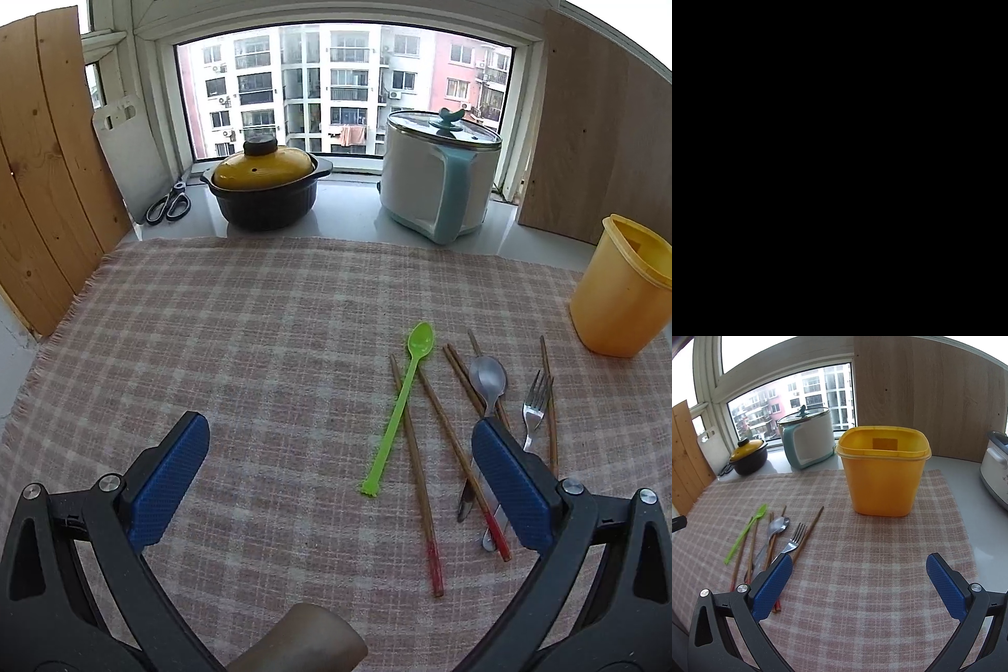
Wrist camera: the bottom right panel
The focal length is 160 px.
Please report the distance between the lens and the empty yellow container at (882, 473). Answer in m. 0.219 m
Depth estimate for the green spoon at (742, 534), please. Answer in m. 0.280 m
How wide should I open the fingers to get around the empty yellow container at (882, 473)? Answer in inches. 4.7 in
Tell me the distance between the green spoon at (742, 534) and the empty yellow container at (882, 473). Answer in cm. 31.7 cm
